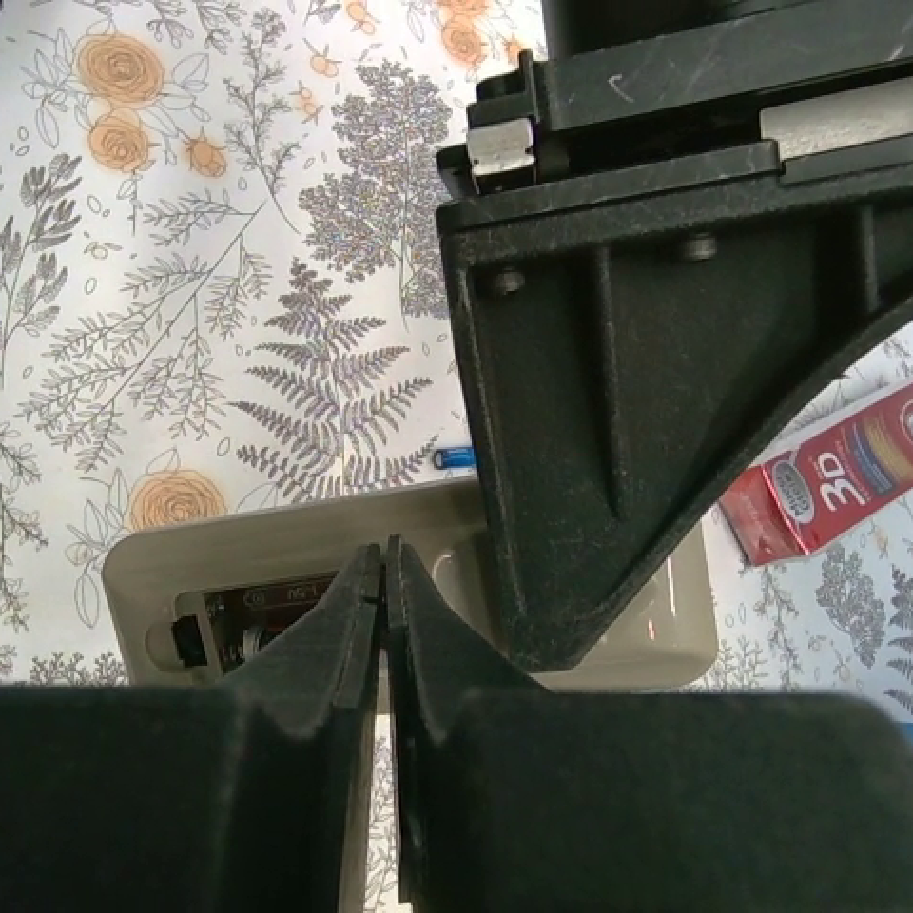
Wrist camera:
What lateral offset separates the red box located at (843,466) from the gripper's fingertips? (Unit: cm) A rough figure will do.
That's 26 cm right.

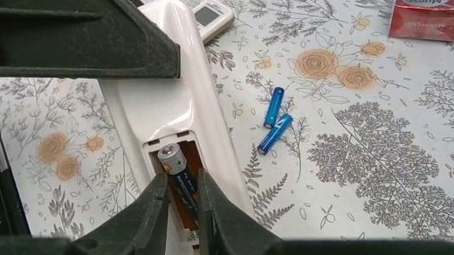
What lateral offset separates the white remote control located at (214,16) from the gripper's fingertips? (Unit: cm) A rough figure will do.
That's 3 cm right.

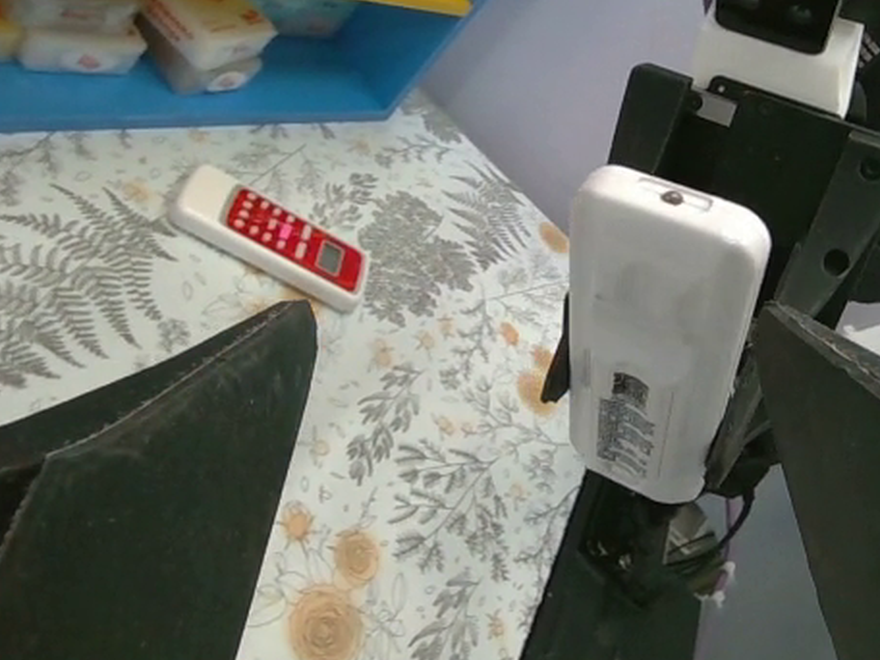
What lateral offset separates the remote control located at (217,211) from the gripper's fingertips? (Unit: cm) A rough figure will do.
That's 20 cm left.

